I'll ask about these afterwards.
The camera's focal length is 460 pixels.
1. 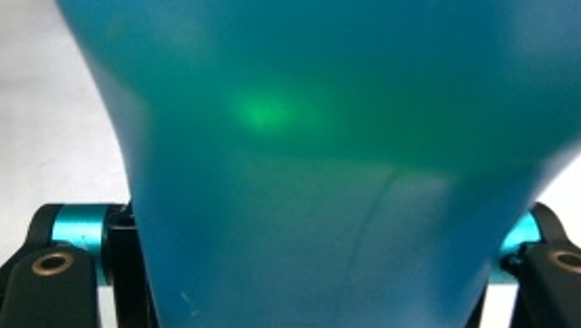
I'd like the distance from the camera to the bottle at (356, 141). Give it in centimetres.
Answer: Roughly 4.7 centimetres
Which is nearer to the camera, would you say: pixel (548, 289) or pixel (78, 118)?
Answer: Pixel (548, 289)
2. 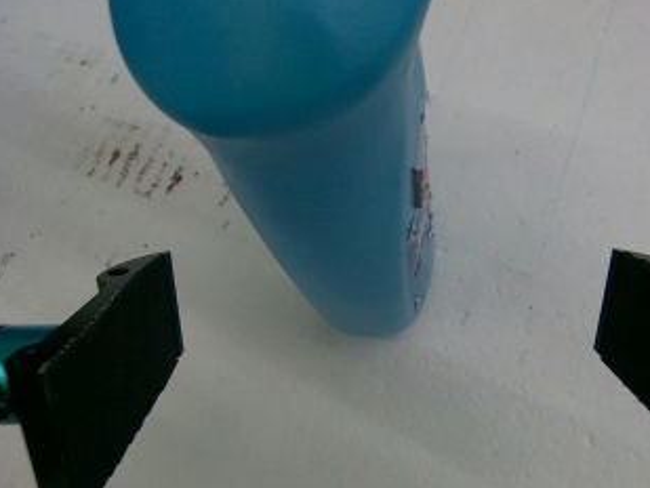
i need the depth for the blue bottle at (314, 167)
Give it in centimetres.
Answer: Roughly 7.3 centimetres
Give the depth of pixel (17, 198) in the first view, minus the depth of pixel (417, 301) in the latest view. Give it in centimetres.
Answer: 8.1 centimetres
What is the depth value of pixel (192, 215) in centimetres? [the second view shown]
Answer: Roughly 24.2 centimetres
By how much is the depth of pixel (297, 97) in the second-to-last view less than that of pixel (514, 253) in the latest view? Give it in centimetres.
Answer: 15.8 centimetres
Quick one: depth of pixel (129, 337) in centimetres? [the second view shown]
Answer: Roughly 8.1 centimetres
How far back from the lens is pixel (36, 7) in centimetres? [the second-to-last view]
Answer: Roughly 40.9 centimetres
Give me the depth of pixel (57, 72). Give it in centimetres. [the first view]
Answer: Roughly 34.8 centimetres
